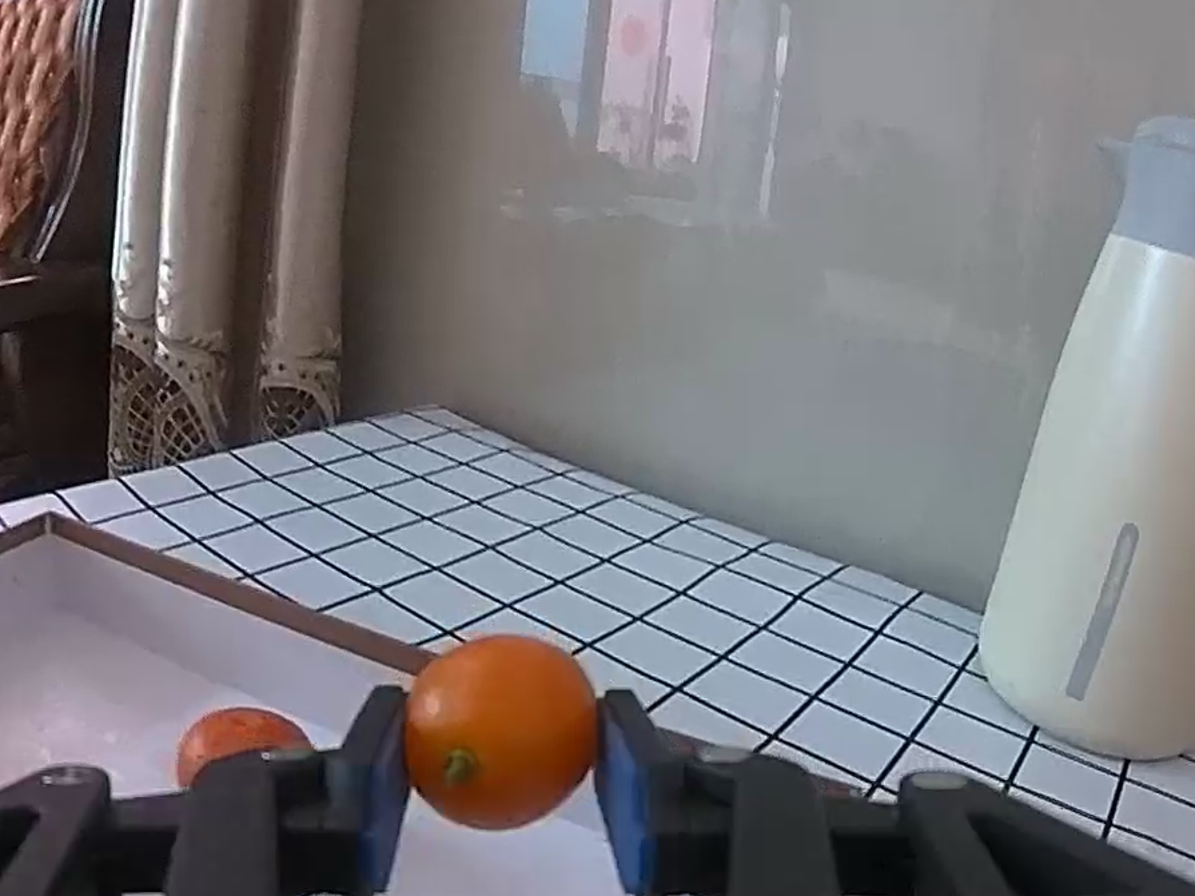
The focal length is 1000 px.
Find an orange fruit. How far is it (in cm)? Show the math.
Position in the image: (502, 716)
Opposite edges: (501, 636), (501, 828)
Apparent size = 828 - 636 = 192 px
Real size: about 2.7 cm
Depth = focal length * real size / apparent size = 1000 * 2.7 / 192 = 14.1 cm
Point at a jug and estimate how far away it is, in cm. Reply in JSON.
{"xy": [1170, 452], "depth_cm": 33.1}
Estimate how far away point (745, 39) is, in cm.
54.1
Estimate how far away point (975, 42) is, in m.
0.453
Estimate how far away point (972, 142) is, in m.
0.467
